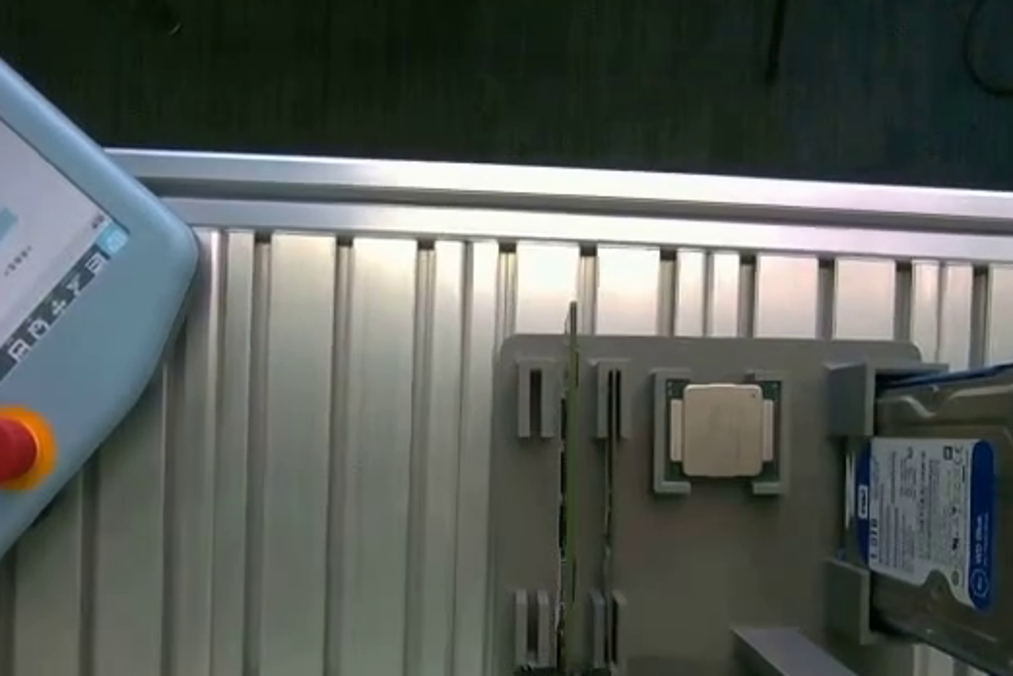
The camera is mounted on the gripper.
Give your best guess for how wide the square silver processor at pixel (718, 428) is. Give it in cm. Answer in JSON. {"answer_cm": 4.2}
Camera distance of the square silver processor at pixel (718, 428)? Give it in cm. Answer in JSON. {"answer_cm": 35.8}
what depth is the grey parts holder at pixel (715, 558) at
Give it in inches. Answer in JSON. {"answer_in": 14.7}
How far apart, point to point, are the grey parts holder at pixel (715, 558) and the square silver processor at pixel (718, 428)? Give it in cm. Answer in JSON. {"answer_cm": 6.5}
